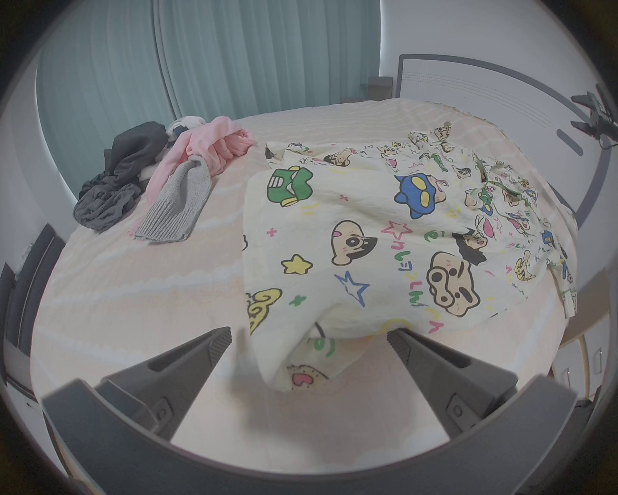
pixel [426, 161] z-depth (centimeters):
22.8
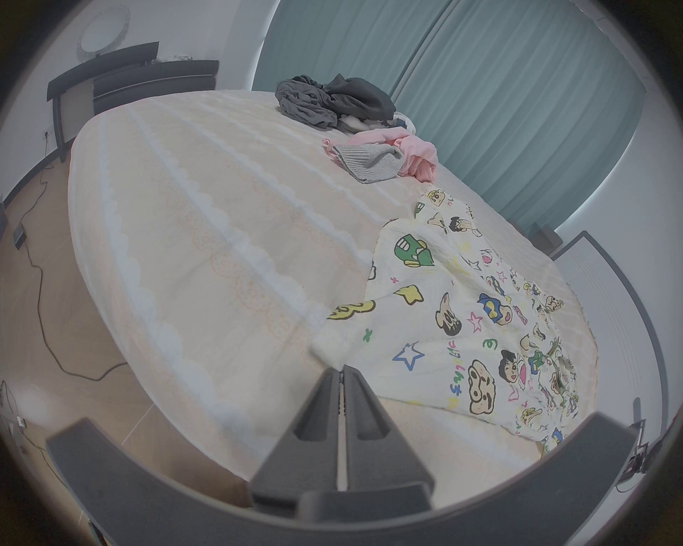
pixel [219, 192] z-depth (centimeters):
14.4
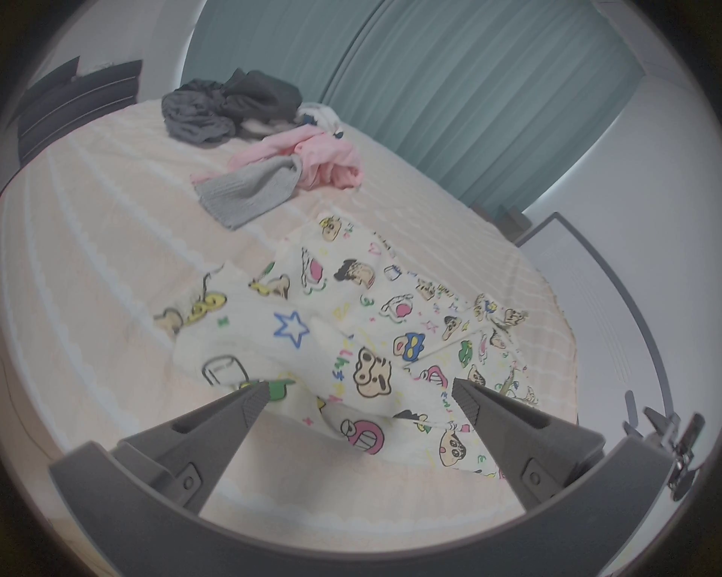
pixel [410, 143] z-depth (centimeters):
114.9
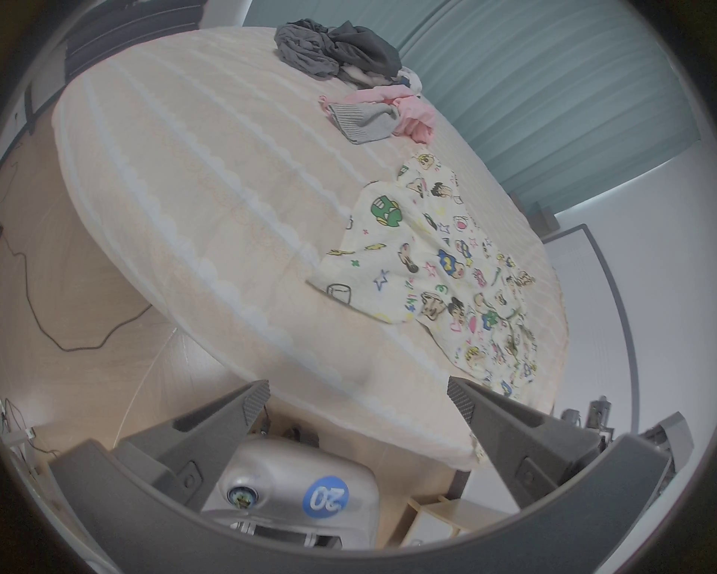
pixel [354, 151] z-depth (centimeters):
27.3
